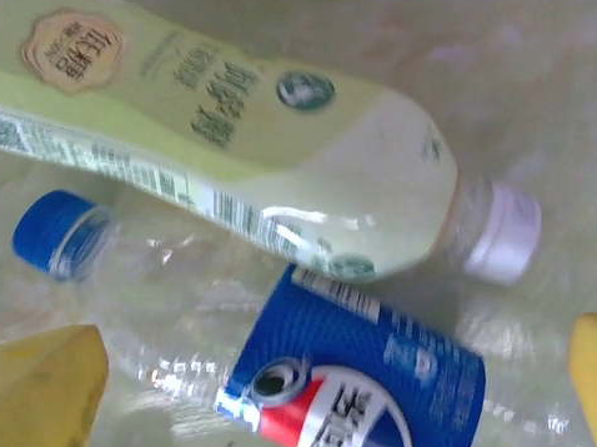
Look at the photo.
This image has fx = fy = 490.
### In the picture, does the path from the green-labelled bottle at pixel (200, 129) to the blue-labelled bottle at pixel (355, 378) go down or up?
Down.

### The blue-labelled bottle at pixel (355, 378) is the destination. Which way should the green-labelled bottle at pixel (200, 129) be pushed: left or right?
Right.

